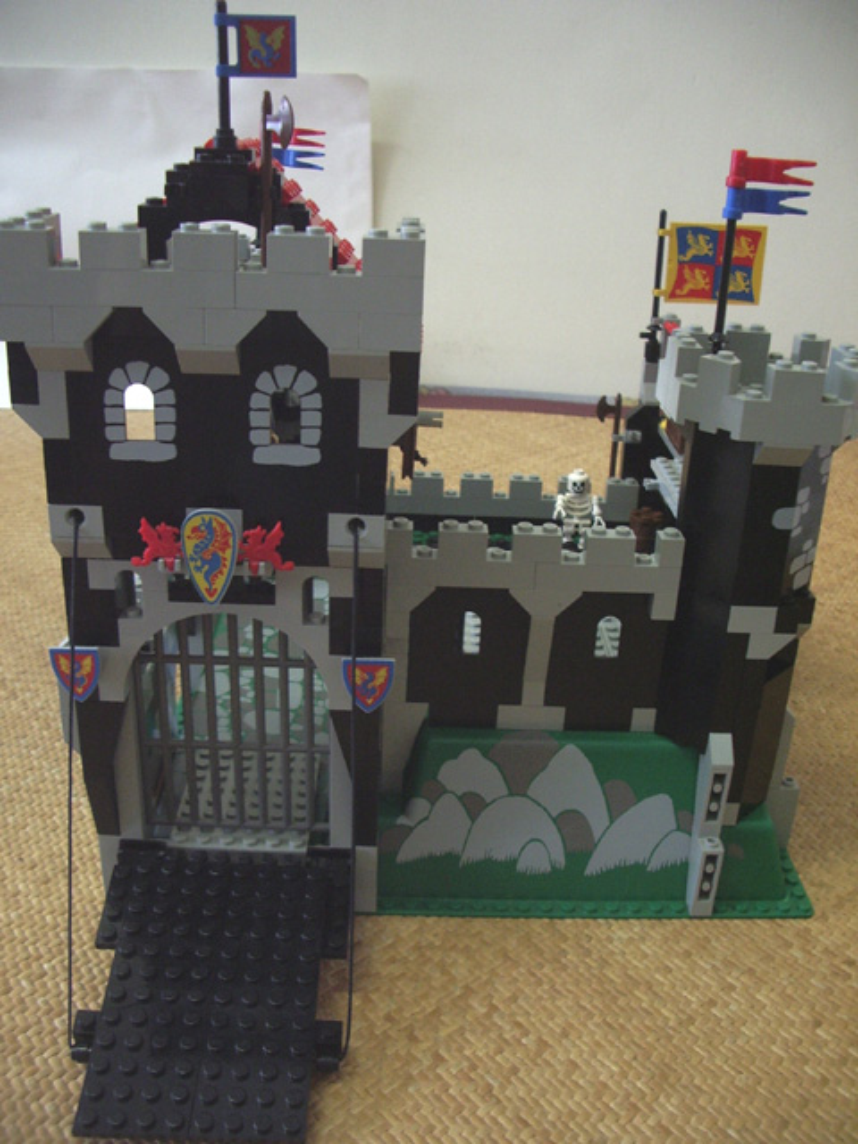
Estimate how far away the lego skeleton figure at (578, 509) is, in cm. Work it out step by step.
Opposite edges: (560, 481), (583, 543)
True size: about 3.1 cm
Size in the image = sqrt((583 - 560)^2 + (543 - 481)^2) = 66 px
Focal length: about 1160 px
Distance = focal length * true size / size in the image = 1160 * 3.1 / 66 = 54.5 cm
